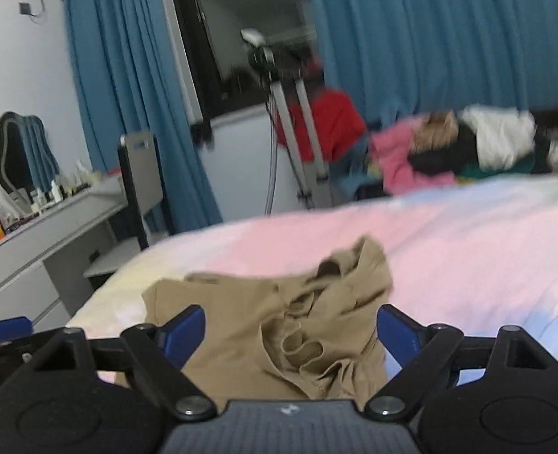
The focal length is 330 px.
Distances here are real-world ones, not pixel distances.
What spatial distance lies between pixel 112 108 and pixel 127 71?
0.248 m

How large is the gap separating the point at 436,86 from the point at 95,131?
193.0cm

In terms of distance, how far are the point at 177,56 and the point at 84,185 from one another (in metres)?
0.856

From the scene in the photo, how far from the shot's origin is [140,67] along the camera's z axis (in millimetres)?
1539

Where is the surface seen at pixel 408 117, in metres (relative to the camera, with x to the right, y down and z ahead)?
(0.586, -0.503, 1.364)

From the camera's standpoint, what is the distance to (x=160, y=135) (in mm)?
1659

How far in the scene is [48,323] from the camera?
100.3 cm

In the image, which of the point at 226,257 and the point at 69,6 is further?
the point at 69,6

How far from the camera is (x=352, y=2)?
1217 mm

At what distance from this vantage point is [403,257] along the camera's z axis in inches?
15.34

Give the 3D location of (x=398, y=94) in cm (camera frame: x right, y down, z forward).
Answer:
(54.8, -61.3, 136.9)

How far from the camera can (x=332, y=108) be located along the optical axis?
1.178 meters

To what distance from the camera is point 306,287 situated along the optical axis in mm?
355

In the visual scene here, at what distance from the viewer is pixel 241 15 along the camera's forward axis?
5.169 feet

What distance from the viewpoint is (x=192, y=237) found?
0.631 m

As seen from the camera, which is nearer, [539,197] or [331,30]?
[539,197]

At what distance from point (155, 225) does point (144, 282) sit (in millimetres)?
1281

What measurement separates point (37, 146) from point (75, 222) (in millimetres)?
576

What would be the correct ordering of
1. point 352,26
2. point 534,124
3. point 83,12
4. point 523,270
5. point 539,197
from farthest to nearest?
point 83,12
point 352,26
point 534,124
point 539,197
point 523,270

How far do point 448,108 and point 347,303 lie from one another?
1.439m

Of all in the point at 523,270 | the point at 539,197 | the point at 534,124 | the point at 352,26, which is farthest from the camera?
the point at 352,26

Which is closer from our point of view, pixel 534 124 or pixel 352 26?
pixel 534 124

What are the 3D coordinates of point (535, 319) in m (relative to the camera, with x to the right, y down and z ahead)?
(0.253, 0.090, 0.243)
